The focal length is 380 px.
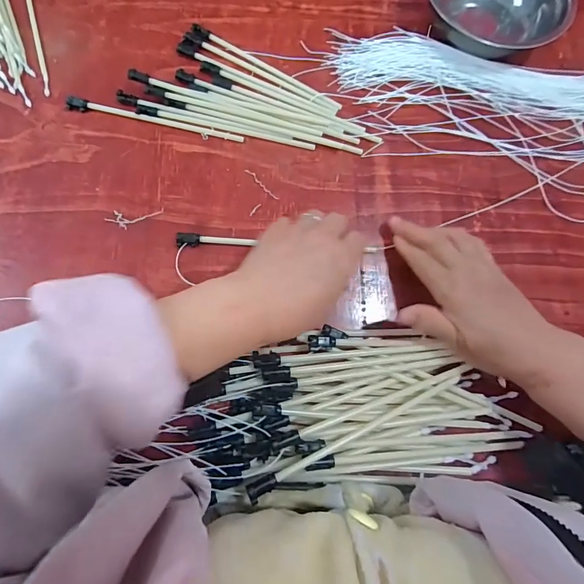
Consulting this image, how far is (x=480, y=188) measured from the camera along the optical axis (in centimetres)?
43.3

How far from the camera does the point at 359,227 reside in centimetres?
40.5

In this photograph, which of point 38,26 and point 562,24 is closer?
point 38,26

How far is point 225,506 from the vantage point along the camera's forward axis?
0.33 meters

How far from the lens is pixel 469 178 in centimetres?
43.5

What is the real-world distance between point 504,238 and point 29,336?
0.43 m

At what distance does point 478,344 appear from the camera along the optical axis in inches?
13.08

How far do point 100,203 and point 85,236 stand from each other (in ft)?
0.12

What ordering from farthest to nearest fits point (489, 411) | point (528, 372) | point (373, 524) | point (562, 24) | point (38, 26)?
1. point (562, 24)
2. point (38, 26)
3. point (489, 411)
4. point (528, 372)
5. point (373, 524)

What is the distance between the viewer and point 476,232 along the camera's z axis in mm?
418

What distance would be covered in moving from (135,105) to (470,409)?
0.45 m

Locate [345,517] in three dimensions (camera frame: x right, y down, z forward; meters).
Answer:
(0.031, 0.142, 0.267)

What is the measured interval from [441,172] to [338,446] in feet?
0.99

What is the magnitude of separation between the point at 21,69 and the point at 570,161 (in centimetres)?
62.6

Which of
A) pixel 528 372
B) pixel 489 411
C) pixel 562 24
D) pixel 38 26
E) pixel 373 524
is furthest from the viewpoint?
pixel 562 24

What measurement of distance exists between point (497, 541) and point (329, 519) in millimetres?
91

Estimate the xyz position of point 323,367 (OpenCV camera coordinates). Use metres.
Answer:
(0.025, 0.064, 0.352)

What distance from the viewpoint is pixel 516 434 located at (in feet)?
1.21

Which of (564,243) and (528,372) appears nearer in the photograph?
(528,372)

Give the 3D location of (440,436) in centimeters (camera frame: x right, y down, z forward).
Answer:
(12.4, 12.1, 36.2)

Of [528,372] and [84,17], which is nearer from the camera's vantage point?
[528,372]

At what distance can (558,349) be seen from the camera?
0.32 m

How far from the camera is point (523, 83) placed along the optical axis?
0.46m
